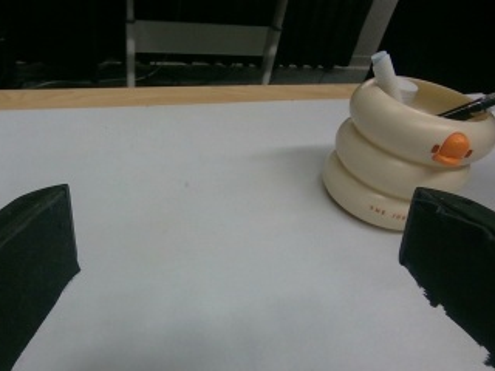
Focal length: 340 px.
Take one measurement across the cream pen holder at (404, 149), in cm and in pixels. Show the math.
Physical size ≈ 12.9 cm
Edge pixels: (379, 227), (438, 85)
Size in the image = √((438 − 379)² + (227 − 85)²) = 154 px
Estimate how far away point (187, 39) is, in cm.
167.1
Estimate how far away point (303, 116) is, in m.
0.425
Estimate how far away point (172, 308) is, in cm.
19.8
